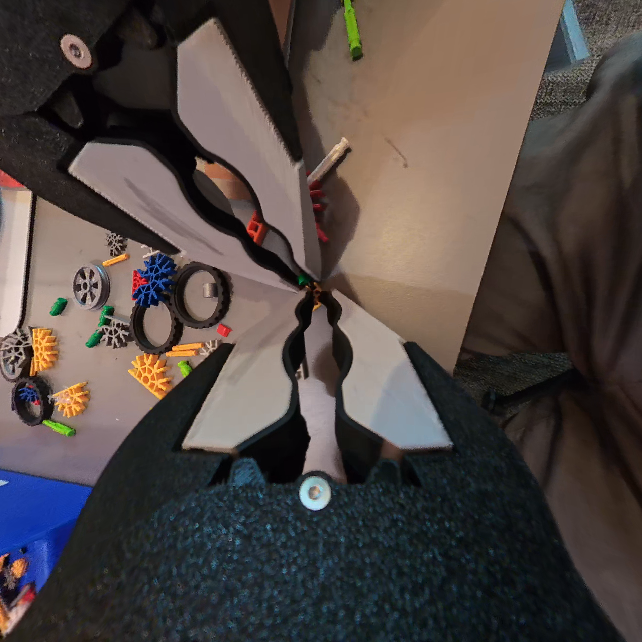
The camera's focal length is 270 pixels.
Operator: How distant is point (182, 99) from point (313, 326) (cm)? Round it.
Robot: ~11 cm
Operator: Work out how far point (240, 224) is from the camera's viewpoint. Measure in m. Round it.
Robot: ~0.12 m
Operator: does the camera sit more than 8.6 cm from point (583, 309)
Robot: Yes
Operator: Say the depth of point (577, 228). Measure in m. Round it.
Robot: ~0.19 m
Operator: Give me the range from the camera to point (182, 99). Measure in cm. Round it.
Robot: ~8 cm
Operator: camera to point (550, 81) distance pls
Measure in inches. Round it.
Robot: ~28 in
